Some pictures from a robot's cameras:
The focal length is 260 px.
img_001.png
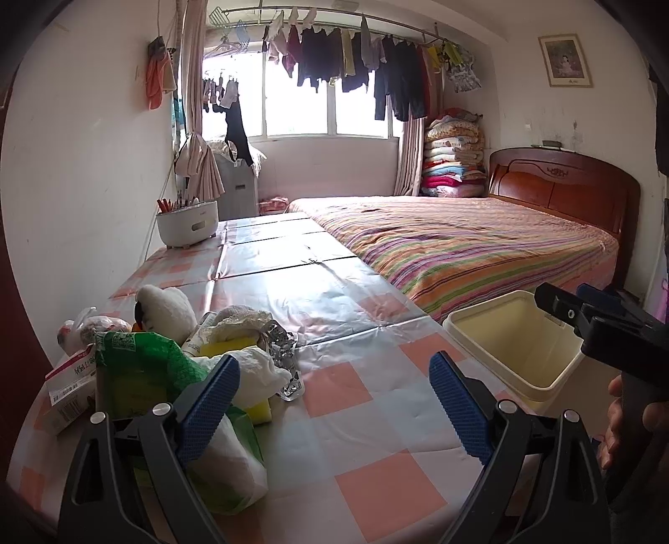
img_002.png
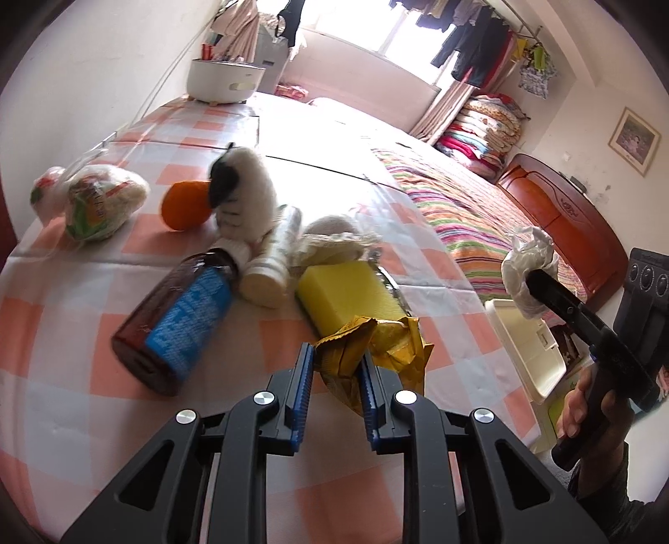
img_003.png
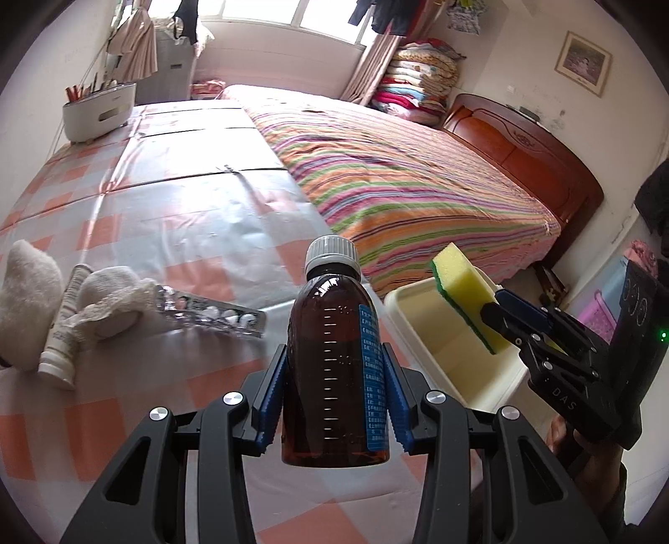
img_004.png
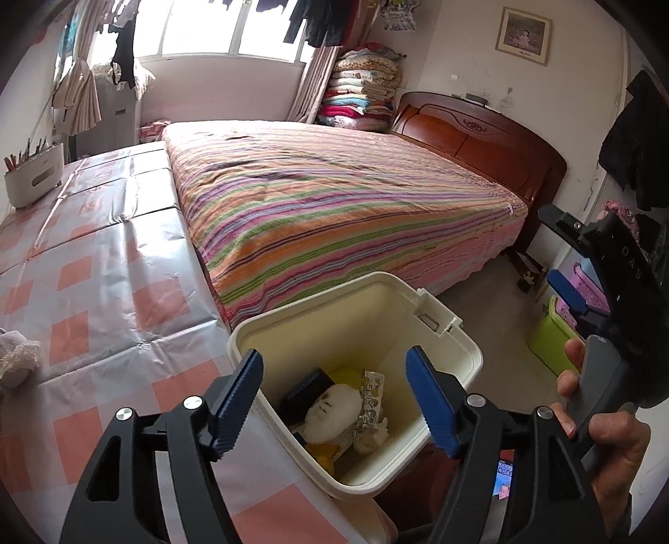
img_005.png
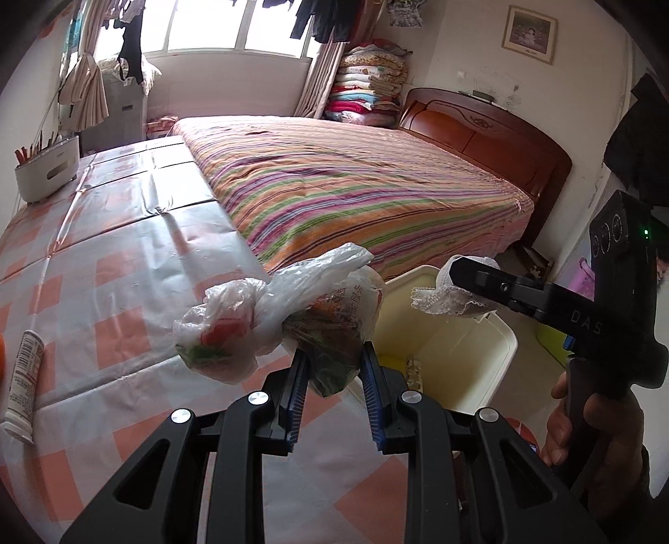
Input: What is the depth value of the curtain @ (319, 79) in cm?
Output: 216.2 cm
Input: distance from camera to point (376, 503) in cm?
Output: 12.2 cm
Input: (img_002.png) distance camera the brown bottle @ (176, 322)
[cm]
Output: 9.8 cm
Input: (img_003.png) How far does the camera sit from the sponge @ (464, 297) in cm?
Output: 17.2 cm
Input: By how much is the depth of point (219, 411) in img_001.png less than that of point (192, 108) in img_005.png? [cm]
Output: 170.7 cm
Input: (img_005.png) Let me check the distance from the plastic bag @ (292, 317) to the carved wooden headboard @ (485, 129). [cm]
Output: 239.0 cm
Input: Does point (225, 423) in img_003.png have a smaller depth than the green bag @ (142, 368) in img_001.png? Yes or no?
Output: yes
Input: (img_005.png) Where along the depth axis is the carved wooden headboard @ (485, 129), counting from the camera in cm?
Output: 161.4 cm
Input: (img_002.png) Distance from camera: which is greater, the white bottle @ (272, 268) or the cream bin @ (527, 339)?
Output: the cream bin
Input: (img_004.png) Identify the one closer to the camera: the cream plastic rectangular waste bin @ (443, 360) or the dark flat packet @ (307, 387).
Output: the cream plastic rectangular waste bin
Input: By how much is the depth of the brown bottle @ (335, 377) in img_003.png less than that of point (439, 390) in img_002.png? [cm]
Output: 10.3 cm
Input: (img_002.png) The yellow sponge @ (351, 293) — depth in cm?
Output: 18.0 cm
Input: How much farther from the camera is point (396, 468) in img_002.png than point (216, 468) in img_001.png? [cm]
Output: 3.8 cm
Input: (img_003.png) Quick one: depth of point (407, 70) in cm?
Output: 189.3 cm
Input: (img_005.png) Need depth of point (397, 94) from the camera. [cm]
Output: 215.5 cm
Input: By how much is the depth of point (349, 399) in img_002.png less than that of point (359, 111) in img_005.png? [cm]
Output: 202.0 cm
